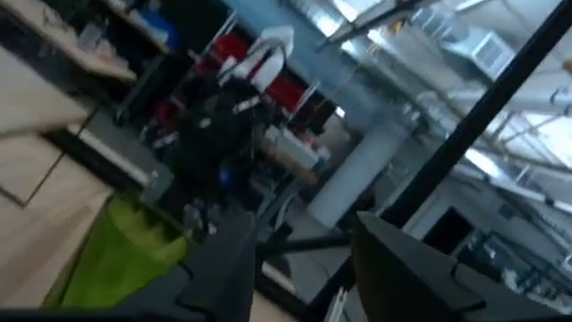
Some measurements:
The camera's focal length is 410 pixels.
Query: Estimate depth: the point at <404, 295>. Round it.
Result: 7 cm.
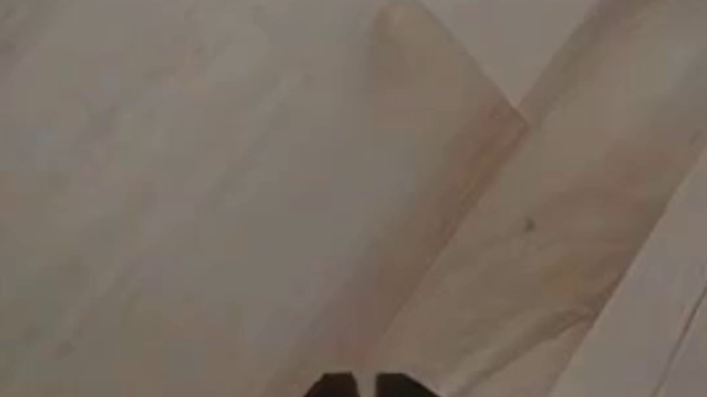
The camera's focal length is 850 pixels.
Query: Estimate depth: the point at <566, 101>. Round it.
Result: 21 cm.
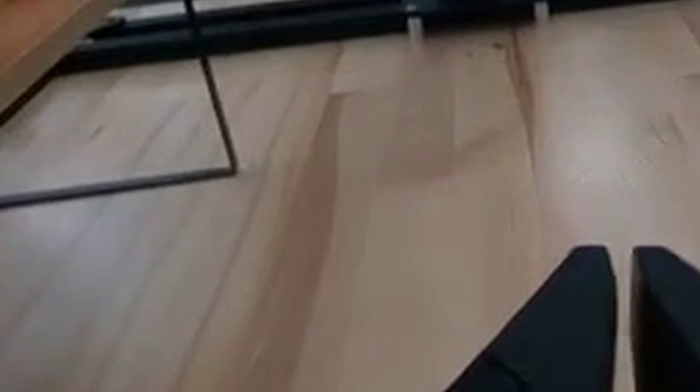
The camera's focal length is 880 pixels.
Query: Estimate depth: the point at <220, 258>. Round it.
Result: 48 cm.
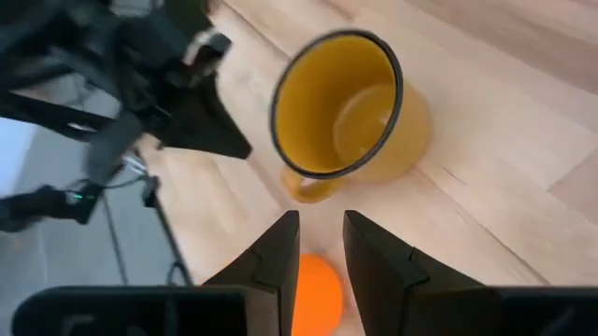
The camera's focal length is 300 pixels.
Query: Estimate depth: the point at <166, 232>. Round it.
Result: 51 cm.
